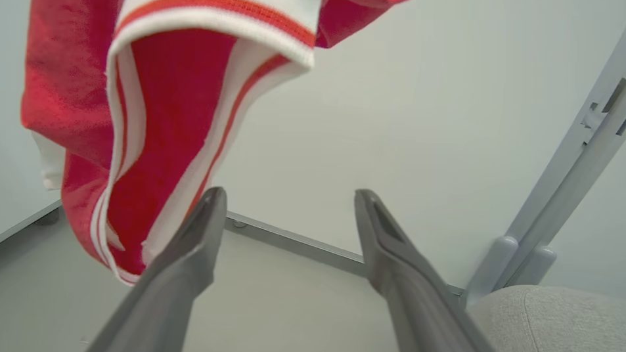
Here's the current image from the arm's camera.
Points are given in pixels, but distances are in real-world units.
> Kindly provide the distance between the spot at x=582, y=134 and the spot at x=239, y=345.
68.0 cm
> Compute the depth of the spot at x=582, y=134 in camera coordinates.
56.3 cm
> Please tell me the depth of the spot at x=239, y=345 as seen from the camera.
55.8 cm
